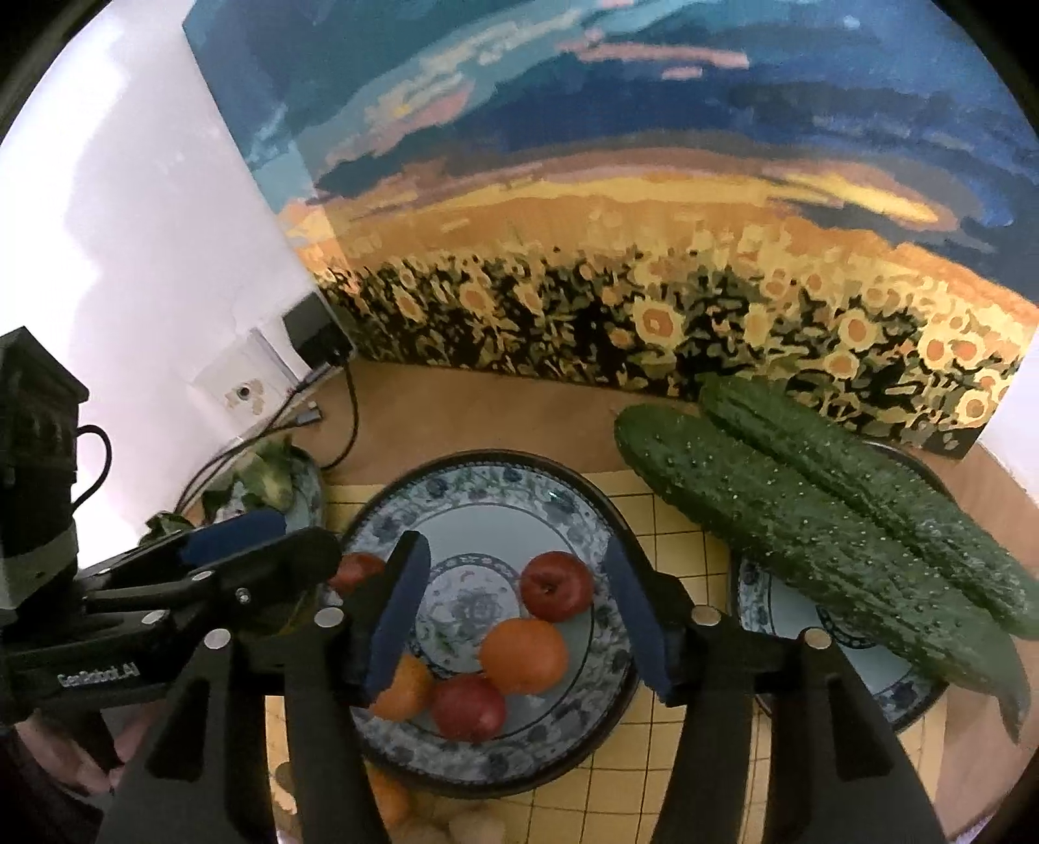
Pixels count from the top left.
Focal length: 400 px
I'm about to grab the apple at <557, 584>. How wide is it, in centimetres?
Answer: 3.0cm
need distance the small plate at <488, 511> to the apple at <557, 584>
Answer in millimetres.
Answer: 72mm
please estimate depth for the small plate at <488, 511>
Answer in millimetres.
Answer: 212mm
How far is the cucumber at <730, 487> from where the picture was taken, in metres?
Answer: 0.131m
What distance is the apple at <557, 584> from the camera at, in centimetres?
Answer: 15.0cm
